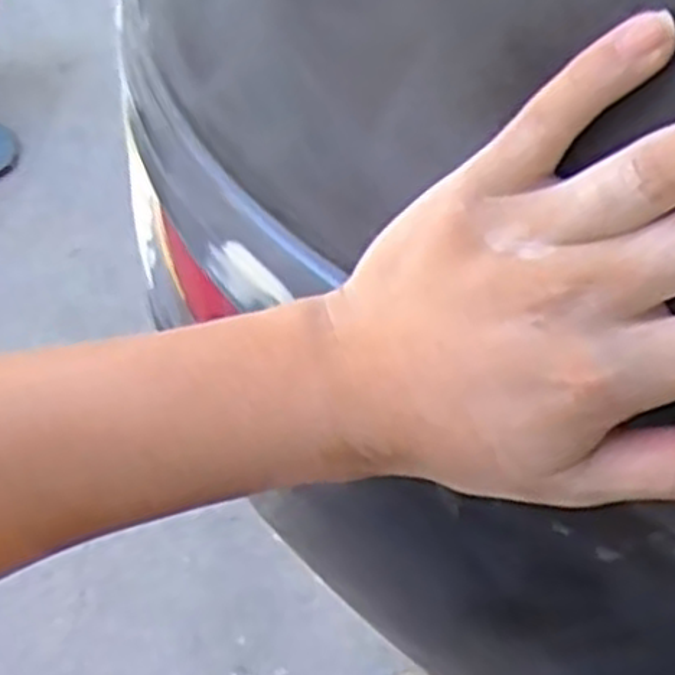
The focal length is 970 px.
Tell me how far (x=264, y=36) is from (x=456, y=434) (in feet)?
0.517

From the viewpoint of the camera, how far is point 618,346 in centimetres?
25.5

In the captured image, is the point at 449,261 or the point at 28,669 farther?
the point at 28,669

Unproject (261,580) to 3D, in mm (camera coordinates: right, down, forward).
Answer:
(-77, 247, 996)

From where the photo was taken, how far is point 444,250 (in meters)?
0.281

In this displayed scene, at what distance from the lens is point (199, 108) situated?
37.9cm

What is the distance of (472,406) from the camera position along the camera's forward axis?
0.915ft

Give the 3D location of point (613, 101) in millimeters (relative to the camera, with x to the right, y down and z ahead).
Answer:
(71, -61, 250)

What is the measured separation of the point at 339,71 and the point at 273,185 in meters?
0.058

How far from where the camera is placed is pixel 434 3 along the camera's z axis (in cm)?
27.9

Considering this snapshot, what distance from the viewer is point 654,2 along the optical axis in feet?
0.775

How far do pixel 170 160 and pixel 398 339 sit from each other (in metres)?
0.155

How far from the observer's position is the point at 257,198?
0.361m

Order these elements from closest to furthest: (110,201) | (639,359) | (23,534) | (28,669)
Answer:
(639,359) → (23,534) → (28,669) → (110,201)

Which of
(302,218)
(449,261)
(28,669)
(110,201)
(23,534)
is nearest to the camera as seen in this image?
(449,261)

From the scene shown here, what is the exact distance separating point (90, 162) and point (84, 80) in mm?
154

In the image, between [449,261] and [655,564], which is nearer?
[449,261]

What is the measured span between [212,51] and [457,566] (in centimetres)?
22.6

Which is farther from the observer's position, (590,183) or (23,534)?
(23,534)

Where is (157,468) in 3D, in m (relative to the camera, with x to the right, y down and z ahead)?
(-0.056, 0.040, 0.303)

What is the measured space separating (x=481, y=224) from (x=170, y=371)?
0.345ft

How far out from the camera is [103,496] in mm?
305

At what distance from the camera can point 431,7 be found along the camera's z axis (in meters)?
0.280
